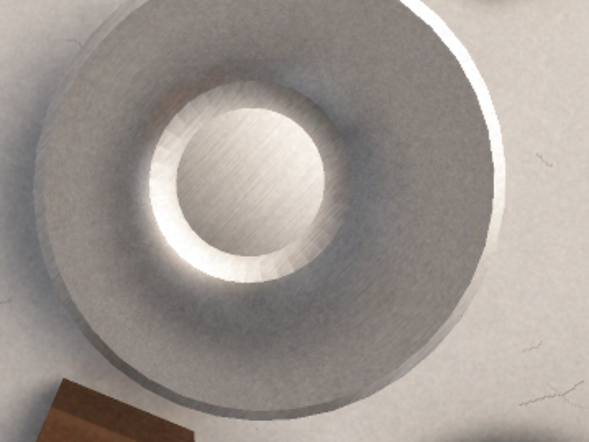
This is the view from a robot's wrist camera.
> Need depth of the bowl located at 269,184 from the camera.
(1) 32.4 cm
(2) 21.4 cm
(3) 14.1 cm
2
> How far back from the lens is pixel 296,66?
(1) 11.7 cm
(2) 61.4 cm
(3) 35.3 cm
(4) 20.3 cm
4
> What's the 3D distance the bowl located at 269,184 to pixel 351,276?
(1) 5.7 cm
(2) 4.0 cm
2
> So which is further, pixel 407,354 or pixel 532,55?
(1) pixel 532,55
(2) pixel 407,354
1
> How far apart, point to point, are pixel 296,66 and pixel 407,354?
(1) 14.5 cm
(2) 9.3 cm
2
